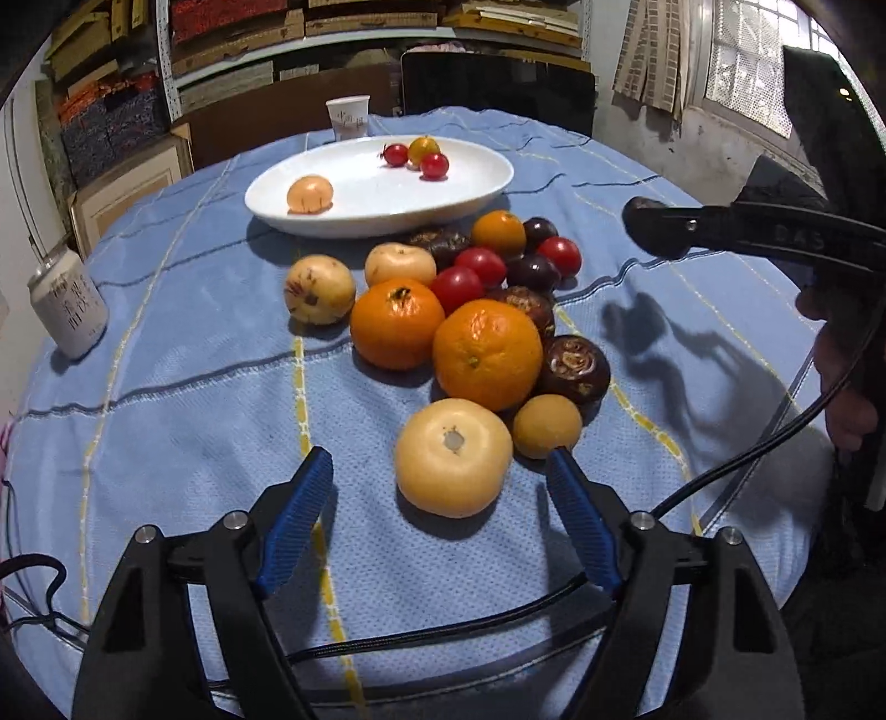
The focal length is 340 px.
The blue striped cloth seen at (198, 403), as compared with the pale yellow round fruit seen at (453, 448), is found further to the left in the image.
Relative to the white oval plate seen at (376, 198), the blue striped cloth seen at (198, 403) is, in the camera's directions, 7.5 cm to the left, 17.6 cm down and 13.4 cm back.
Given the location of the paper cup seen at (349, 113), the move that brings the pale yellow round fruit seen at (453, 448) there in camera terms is 14.5 cm to the left, 42.4 cm up and 30.8 cm forward.
